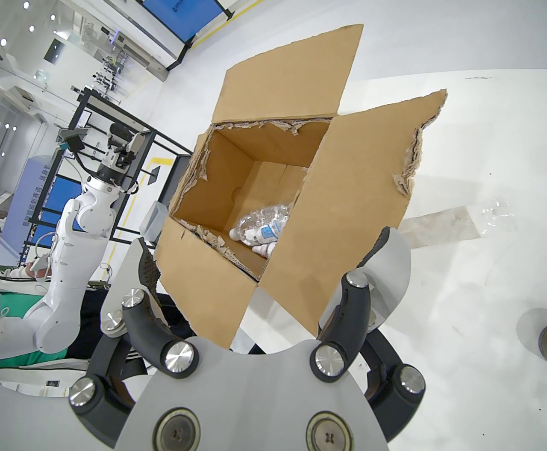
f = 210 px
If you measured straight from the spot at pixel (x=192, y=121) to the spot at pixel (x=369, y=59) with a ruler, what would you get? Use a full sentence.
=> The vector from the spot at pixel (x=192, y=121) to the spot at pixel (x=369, y=59) has a length of 222 centimeters.
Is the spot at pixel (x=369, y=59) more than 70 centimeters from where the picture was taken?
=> Yes
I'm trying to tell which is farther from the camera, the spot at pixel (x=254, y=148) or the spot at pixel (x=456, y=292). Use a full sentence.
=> Of the spot at pixel (x=254, y=148) and the spot at pixel (x=456, y=292), the more remote from the camera is the spot at pixel (x=254, y=148).
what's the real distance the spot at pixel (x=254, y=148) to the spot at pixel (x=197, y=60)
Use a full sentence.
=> Between the spot at pixel (x=254, y=148) and the spot at pixel (x=197, y=60), the distance is 401 centimeters.
